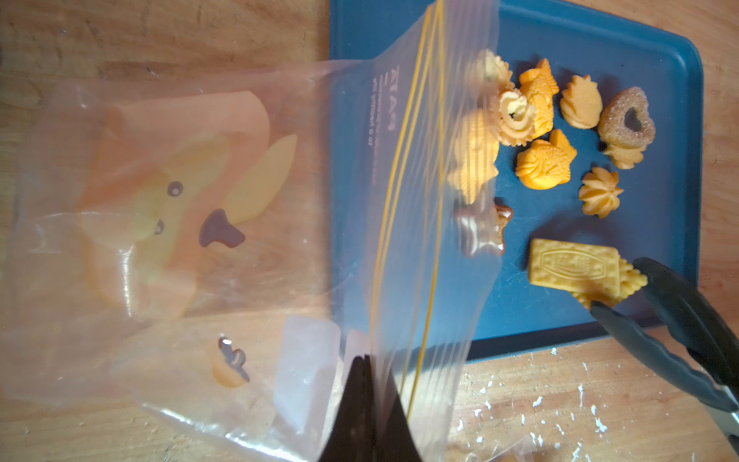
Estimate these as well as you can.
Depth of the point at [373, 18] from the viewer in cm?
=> 18.0 centimeters
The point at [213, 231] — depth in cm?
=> 15.9 centimeters
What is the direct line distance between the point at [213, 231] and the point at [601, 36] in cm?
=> 36.3 centimeters
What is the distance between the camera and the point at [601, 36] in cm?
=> 24.1 centimeters
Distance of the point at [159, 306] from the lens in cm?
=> 15.2 centimeters
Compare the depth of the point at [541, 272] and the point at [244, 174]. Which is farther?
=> the point at [541, 272]
